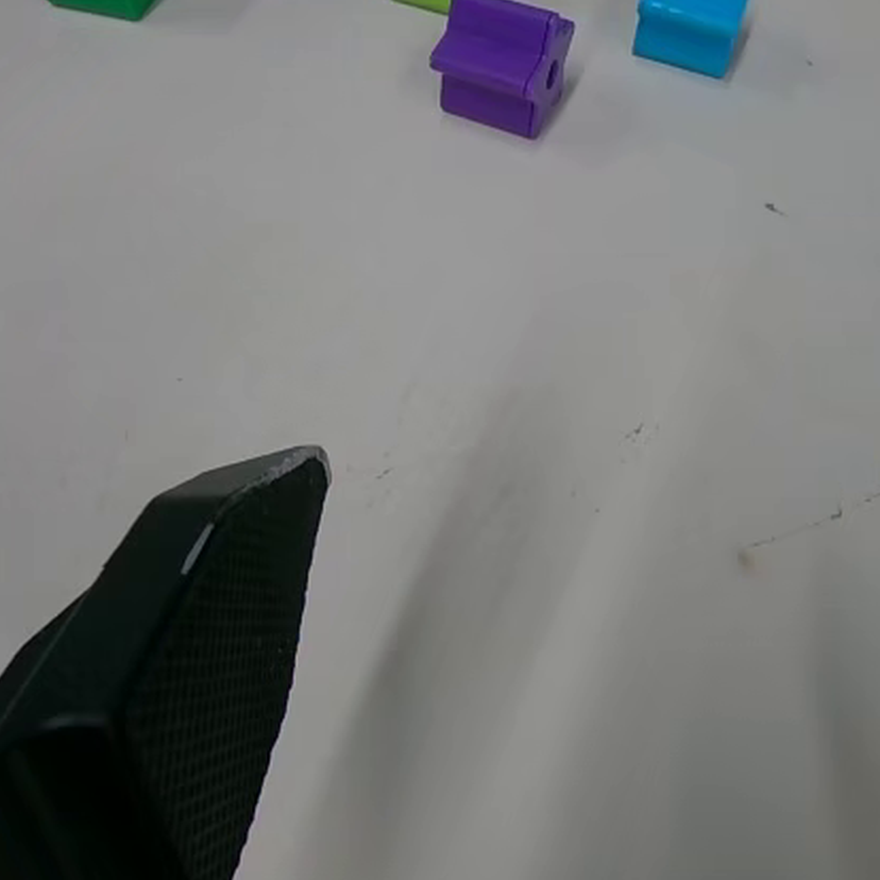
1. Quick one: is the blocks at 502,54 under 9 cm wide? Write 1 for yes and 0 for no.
1
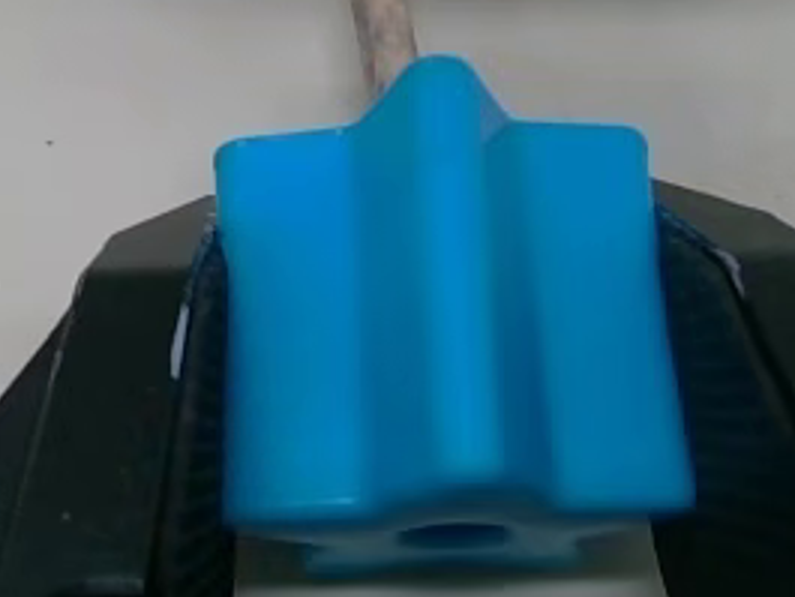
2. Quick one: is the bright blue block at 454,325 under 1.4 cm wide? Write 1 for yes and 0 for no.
0
